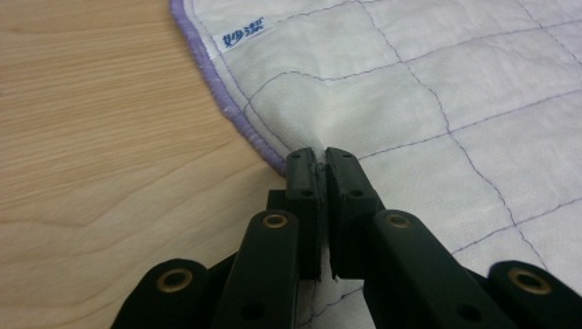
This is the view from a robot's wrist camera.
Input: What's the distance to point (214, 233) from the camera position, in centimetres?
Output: 10 centimetres
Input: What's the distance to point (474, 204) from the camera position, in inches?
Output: 4 inches
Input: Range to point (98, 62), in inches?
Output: 5 inches
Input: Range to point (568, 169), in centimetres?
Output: 11 centimetres
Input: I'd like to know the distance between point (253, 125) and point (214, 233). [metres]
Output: 0.04 metres
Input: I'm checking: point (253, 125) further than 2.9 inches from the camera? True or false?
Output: True
